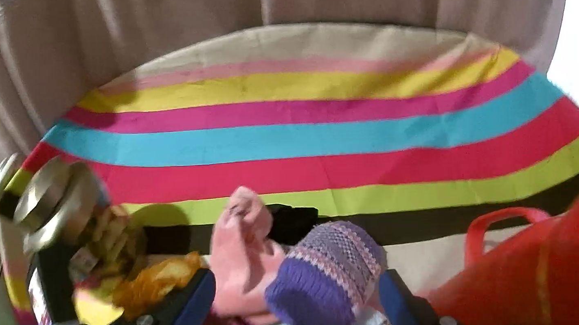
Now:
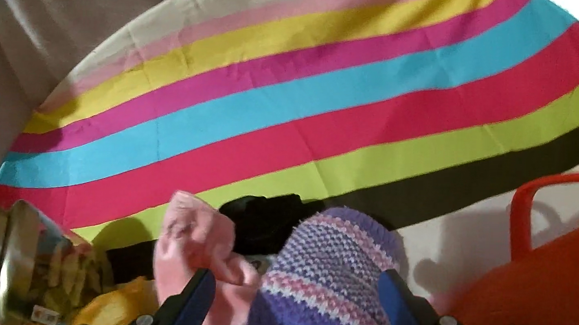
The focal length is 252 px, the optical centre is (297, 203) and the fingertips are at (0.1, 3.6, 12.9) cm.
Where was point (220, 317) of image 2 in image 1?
[255, 273]
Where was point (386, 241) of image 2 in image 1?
[374, 248]
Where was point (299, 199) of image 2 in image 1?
[316, 213]
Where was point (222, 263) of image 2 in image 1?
[260, 241]
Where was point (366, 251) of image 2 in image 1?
[358, 249]
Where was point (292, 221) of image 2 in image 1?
[309, 225]
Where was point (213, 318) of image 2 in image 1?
[250, 272]
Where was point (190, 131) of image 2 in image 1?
[235, 147]
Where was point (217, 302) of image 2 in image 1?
[253, 263]
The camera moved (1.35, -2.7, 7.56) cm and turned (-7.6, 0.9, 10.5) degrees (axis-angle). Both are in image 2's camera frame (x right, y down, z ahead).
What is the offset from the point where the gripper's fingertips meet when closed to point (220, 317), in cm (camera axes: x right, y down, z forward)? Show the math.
Match in image 1: (255, 273)
Lens distortion: too large to triangulate
Depth ≈ 11.4 cm
Right of the camera ≈ -3.9 cm
Down from the camera ≈ 5.8 cm
From the fingertips = (right, down, depth) − fingertips = (-3.9, 5.8, 11.4) − (0.1, 3.6, 12.9) = (-4.0, 2.2, -1.5) cm
If I closed now, would that point be between the fingertips? maybe
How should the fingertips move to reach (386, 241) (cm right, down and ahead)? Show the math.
Match in image 1: (374, 248)
Lens distortion: small
Corrected for the turn = (374, 248) rotated by (7.6, -0.9, -10.5) degrees = (373, 200)
Disparity in y = 200 − 241 = -41 px
Pixels from centre = 200 − 203 = -3 px
Depth = (focal length × move down − pixels from centre × move ahead) ÷ disparity = (252 × (-2.7) − (-3) × 7.56) ÷ (-41) = (-680.4 − (-22.68)) ÷ (-41) = -657.72 ÷ (-41) = 16.0 cm
Right of the camera ≈ 6.0 cm
Down from the camera ≈ 2.5 cm
From the fingertips = (right, down, depth) − fingertips = (6.0, 2.5, 16.0) − (0.1, 3.6, 12.9) = (5.9, -1.1, 3.1) cm
If I closed now, would that point be between the fingertips? no
